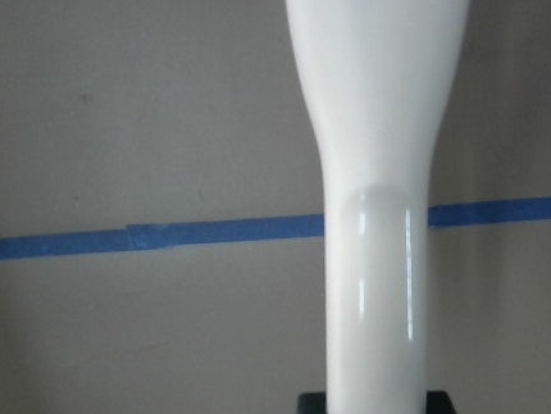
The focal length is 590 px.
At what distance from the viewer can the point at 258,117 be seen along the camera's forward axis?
22.1cm

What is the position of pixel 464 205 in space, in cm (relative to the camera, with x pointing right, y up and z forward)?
(7.4, 0.1, 22.7)

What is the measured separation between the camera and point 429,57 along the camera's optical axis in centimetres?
13.1

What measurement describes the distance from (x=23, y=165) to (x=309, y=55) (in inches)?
5.66

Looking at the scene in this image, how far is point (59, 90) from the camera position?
22.4 cm

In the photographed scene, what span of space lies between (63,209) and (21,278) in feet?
0.13

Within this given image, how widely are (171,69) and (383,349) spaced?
0.13 m

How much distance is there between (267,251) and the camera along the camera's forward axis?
0.793 ft

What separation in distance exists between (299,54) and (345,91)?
0.02 metres

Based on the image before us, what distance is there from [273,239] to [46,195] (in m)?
0.09

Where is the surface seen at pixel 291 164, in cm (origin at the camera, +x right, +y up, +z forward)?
(0.6, 1.6, 22.7)

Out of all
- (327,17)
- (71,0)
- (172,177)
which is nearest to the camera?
(327,17)

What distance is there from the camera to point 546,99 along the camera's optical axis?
209 mm

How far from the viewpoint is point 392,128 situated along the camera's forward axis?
0.433ft

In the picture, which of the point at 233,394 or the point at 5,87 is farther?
the point at 233,394

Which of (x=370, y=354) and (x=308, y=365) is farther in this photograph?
(x=308, y=365)

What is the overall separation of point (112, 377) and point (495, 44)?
0.694ft

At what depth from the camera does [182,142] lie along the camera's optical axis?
22.7cm

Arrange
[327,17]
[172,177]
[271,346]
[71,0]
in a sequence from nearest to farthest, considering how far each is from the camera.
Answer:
[327,17]
[71,0]
[172,177]
[271,346]

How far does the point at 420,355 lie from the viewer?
0.14 m

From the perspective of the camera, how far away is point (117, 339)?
26.3 cm

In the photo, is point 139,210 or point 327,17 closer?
point 327,17

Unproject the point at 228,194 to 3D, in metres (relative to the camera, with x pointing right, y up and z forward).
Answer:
(-0.018, 0.005, 0.233)
